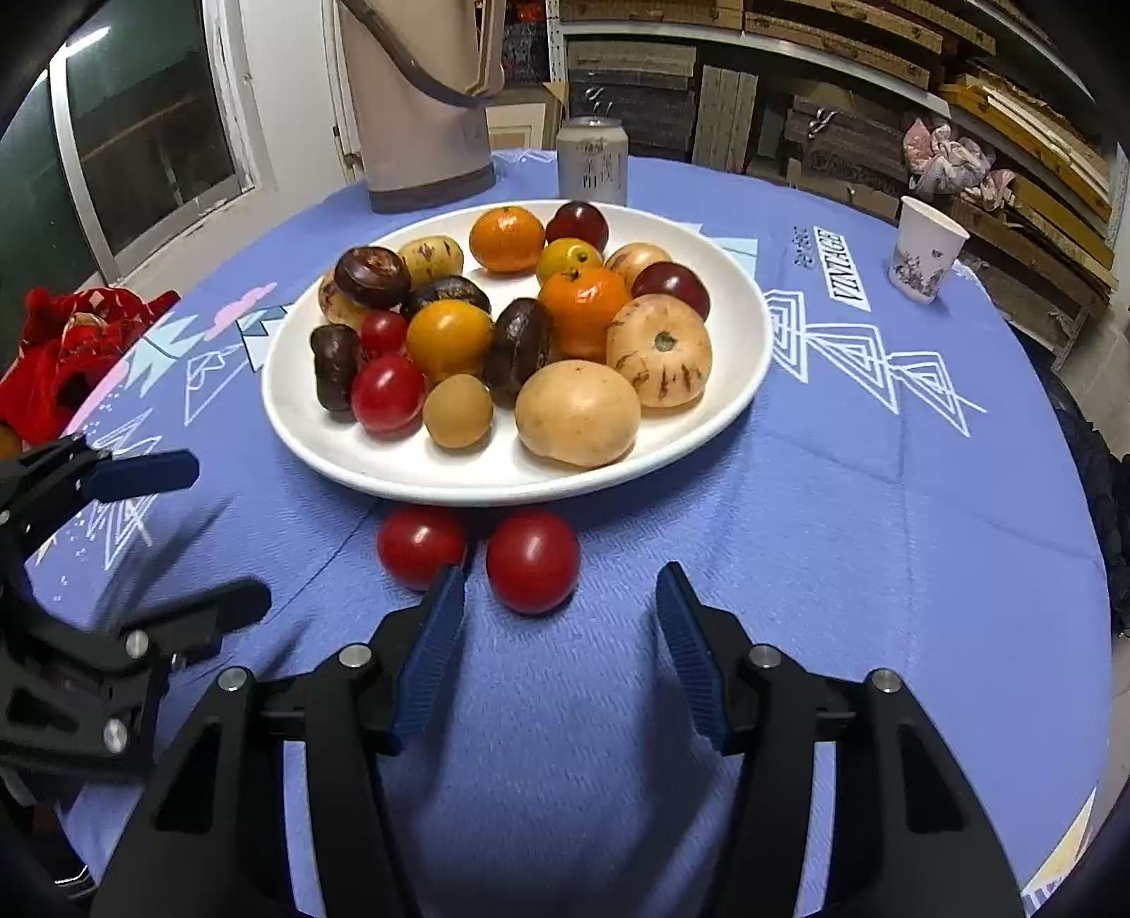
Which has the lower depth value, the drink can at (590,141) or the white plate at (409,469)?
the white plate
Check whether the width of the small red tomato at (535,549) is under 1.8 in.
yes
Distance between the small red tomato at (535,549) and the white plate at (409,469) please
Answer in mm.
~70 mm
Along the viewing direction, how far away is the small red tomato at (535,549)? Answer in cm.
~12.4 cm
